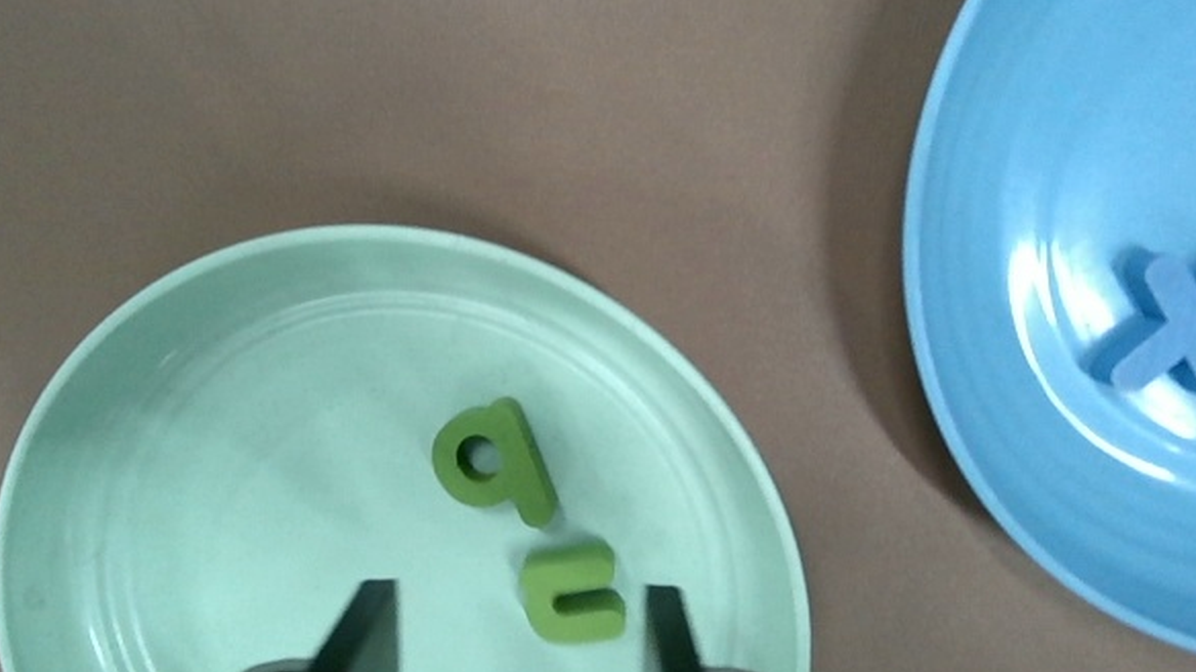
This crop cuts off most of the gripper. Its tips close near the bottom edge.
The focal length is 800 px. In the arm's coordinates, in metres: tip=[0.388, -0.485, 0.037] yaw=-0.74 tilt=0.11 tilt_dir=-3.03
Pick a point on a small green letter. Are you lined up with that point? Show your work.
Small green letter: pixel (496, 431)
Spot straight below the gripper: (537, 577)
Gap right in the picture ≈ -0.010 m
Gap up in the picture ≈ 0.037 m
Picture right, in the arm's axes = (cos(yaw), sin(yaw)) = (cos(-0.74), sin(-0.74)) = (0.738, -0.674)
Picture up, in the arm's axes = (-sin(yaw), cos(yaw)) = (0.674, 0.738)
Move = gap right · picture right + gap up · picture up = -0.010 · (0.738, -0.674) + 0.037 · (0.674, 0.738) = (0.018, 0.034) m
Target = tip + move = (0.388, -0.485) + (0.018, 0.034) = (0.406, -0.451) m
Distance to move = √(0.018² + 0.034²) = 0.038 m
Lined up (within 0.02 m)? 0.038 ≥ 0.02, so no
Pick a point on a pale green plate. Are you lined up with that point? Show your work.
Pale green plate: pixel (220, 468)
Spot straight below the gripper: (537, 577)
Gap right in the picture ≈ -0.083 m
Gap up in the picture ≈ 0.026 m
Picture right, in the arm's axes = (cos(yaw), sin(yaw)) = (cos(-0.74), sin(-0.74)) = (0.738, -0.674)
Picture up, in the arm's axes = (-sin(yaw), cos(yaw)) = (0.674, 0.738)
Move = gap right · picture right + gap up · picture up = -0.083 · (0.738, -0.674) + 0.026 · (0.674, 0.738) = (-0.044, 0.075) m
Target = tip + move = (0.388, -0.485) + (-0.044, 0.075) = (0.344, -0.410) m
Distance to move = √((-0.044)² + 0.075²) = 0.087 m
Lined up (within 0.02 m)? 0.087 ≥ 0.02, so no
